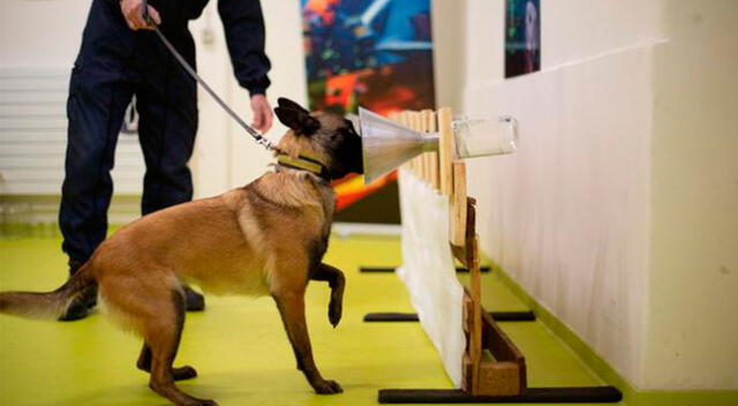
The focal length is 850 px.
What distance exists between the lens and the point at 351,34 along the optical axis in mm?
6230

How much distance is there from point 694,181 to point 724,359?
0.54 m

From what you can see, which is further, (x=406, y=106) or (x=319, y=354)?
(x=406, y=106)

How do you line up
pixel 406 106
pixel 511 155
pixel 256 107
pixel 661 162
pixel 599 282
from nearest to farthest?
1. pixel 661 162
2. pixel 599 282
3. pixel 256 107
4. pixel 511 155
5. pixel 406 106

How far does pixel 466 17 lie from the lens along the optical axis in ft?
20.1

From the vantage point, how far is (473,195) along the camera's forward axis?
587 centimetres

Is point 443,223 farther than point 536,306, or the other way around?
point 536,306

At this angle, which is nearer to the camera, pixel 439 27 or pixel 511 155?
pixel 511 155

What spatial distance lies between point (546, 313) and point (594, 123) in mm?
1052

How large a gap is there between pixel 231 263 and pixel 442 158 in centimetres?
74

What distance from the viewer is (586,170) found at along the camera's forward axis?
3.13 metres

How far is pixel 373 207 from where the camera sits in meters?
6.42

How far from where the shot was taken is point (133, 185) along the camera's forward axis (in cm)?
307

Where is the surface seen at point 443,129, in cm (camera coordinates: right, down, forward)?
(23, -23, 261)

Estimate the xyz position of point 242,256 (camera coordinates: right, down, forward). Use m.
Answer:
(-0.39, 0.17, 2.65)

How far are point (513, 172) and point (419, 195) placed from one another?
0.86 m

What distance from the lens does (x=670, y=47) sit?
7.88 ft

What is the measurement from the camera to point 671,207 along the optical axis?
8.07 ft

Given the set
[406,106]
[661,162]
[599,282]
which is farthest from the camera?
[406,106]

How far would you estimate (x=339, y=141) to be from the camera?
8.93 ft

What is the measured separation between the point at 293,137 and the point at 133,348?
113cm

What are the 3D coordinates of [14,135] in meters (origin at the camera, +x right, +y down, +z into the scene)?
(-1.04, -0.20, 2.48)

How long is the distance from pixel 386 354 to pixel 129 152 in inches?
47.6
